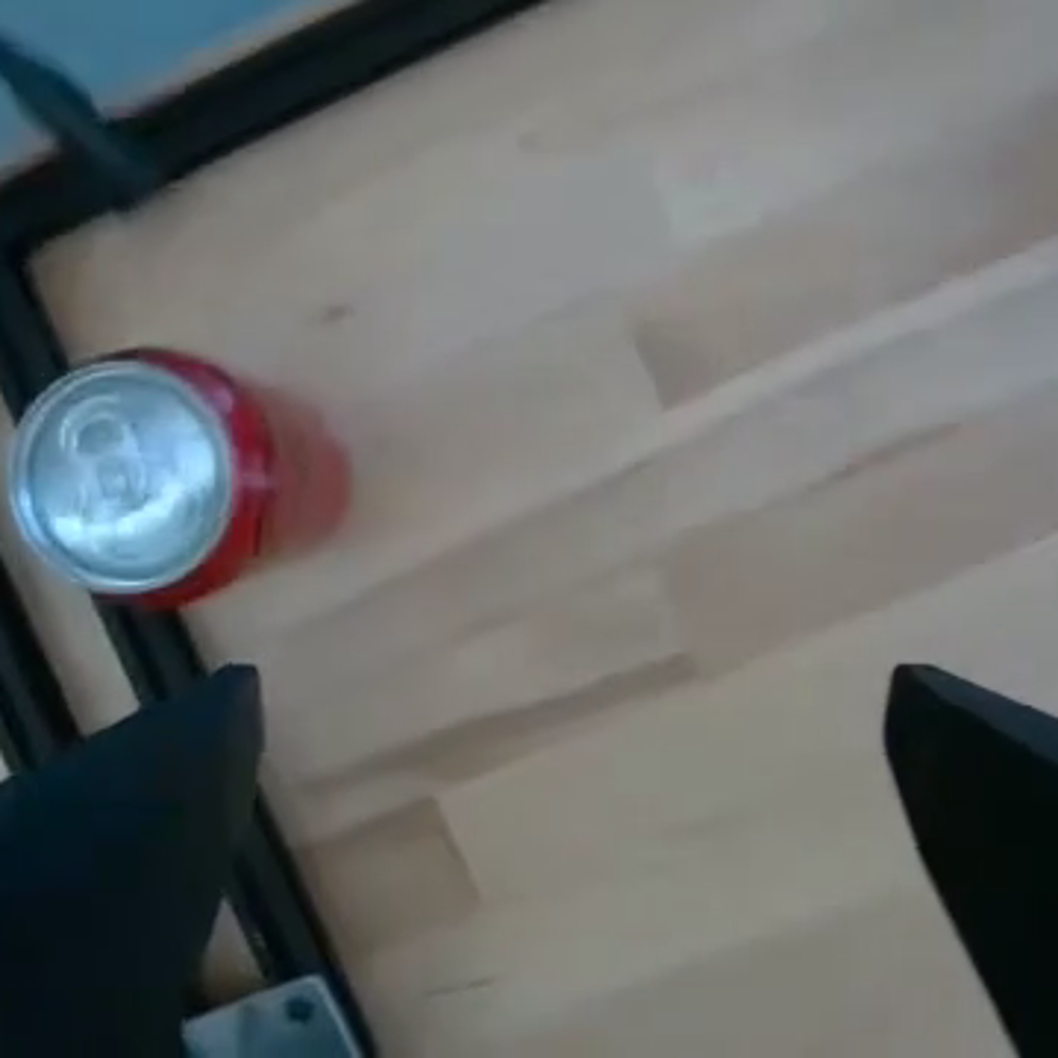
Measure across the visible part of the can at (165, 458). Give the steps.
Actual size ≈ 6.0 cm
Edge pixels: (115, 354), (226, 584)
Size in the image = √((226 − 115)² + (584 − 354)²) = 255 px
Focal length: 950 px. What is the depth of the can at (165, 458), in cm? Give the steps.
Distance from the camera = focal length × actual size ÷ size in the image = 950 × 6.0 ÷ 255 = 22.4 cm
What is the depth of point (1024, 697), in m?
0.331
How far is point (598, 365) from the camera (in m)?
0.335
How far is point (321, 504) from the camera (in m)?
0.308
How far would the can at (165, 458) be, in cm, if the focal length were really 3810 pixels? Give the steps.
Distance from the camera = focal length × actual size ÷ size in the image = 3810 × 6.0 ÷ 255 = 89.6 cm
